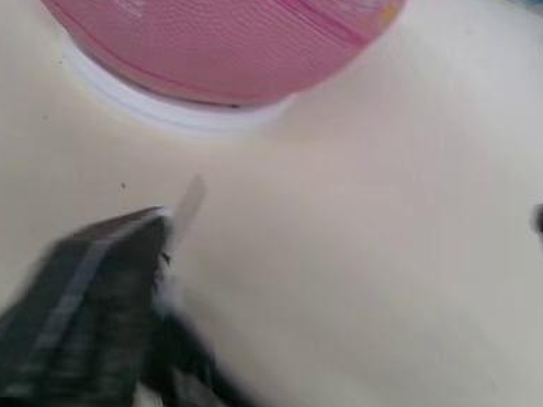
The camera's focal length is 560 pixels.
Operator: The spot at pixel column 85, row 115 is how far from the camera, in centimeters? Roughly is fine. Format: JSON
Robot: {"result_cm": 24}
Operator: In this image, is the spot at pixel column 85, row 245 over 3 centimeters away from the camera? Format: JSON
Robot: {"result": true}
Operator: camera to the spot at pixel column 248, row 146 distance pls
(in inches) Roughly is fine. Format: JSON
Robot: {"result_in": 10}
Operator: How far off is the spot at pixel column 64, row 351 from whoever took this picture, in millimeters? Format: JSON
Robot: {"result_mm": 62}
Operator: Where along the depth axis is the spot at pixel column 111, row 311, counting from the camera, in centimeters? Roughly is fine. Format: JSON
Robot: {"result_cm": 7}
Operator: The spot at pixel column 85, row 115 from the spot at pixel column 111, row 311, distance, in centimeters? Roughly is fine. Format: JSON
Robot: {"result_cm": 18}
